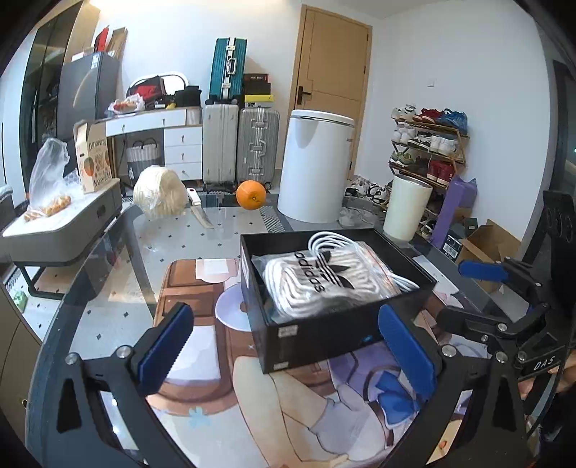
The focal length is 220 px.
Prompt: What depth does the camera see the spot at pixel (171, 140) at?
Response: Around 61.6 in.

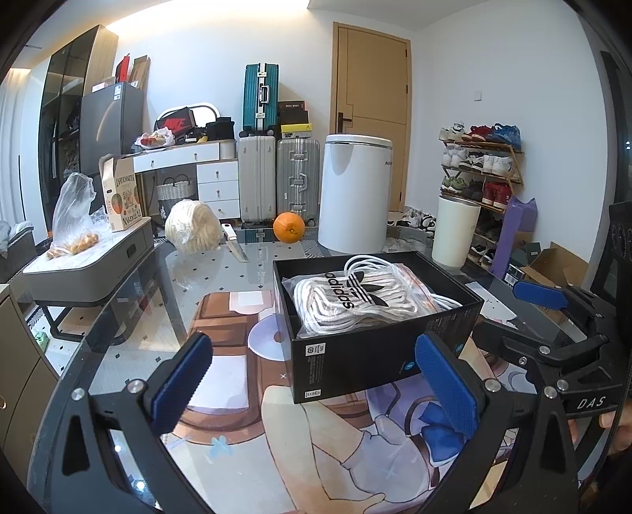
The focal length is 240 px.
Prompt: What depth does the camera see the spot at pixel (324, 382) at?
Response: Around 6.5 in.

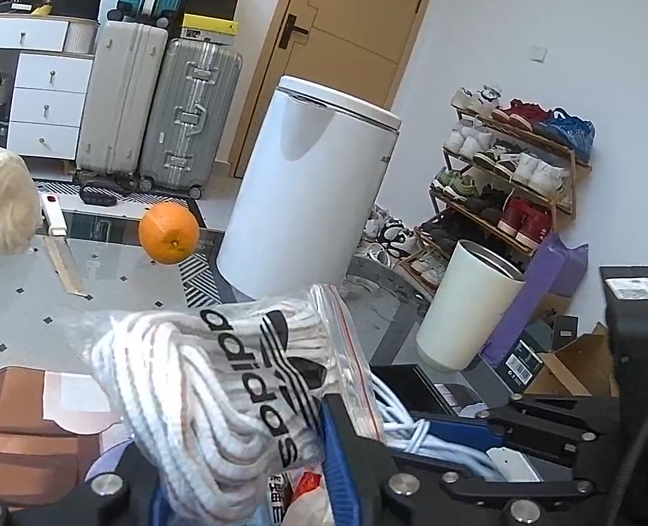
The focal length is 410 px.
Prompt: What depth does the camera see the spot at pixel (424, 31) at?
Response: Around 92.7 in.

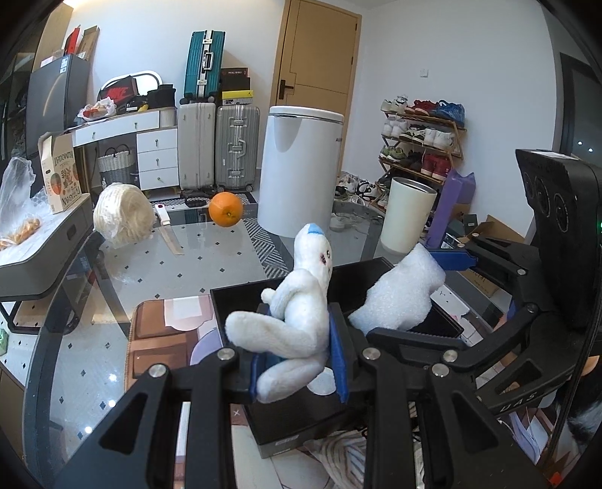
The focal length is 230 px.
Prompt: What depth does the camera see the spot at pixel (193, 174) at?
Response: Around 65.0 in.

